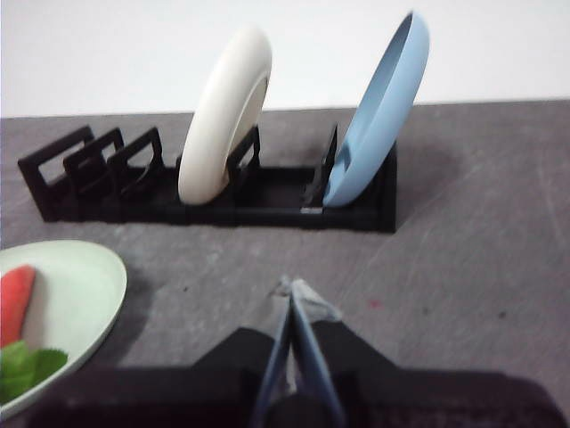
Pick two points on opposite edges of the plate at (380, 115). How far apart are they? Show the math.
Physical span ~ 16.7 cm
Edges: (337, 206), (424, 24)
Span in the image = sqrt((424 - 337)**2 + (206 - 24)**2) = 202 px
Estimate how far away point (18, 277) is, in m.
0.342
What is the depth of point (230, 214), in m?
0.417
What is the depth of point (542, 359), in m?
0.256
